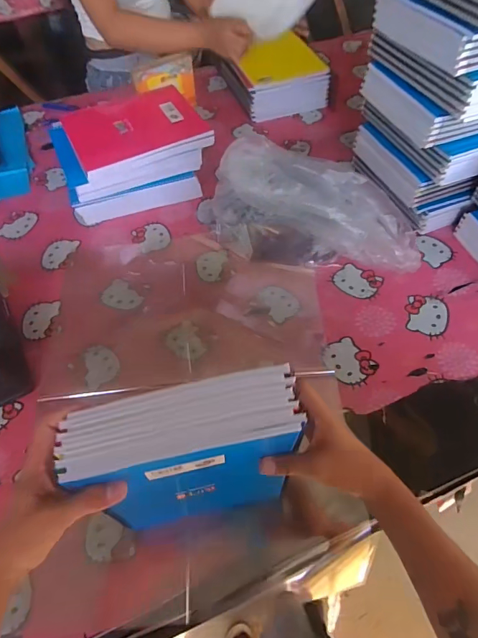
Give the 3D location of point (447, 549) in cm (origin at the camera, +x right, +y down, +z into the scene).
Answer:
(19.1, 21.1, 38.0)

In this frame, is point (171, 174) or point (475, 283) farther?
point (171, 174)

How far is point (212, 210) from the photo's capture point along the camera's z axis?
32.82 inches

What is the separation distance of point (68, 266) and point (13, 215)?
21.5 centimetres

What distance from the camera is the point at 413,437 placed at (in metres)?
0.59

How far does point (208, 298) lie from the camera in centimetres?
74.9

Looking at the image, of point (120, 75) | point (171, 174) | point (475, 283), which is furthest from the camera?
point (120, 75)

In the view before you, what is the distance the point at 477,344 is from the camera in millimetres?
682

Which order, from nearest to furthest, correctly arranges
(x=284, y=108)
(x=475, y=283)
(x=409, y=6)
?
(x=409, y=6)
(x=475, y=283)
(x=284, y=108)

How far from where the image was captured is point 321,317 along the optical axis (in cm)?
71.8

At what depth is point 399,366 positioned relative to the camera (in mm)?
663

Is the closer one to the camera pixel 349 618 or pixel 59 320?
pixel 59 320

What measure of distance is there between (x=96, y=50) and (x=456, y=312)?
1.16m

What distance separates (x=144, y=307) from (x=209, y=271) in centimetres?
13.9

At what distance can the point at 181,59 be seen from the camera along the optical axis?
1.05m

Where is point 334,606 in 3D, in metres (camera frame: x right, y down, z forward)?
(0.284, 0.857, 1.241)

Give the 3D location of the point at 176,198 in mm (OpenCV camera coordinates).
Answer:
(-133, -255, 880)

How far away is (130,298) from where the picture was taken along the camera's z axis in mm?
757

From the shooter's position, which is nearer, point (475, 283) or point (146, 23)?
point (475, 283)

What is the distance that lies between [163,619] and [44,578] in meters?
0.16

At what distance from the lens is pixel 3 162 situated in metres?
1.02

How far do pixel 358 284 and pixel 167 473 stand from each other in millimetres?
518

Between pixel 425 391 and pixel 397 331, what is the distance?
109mm
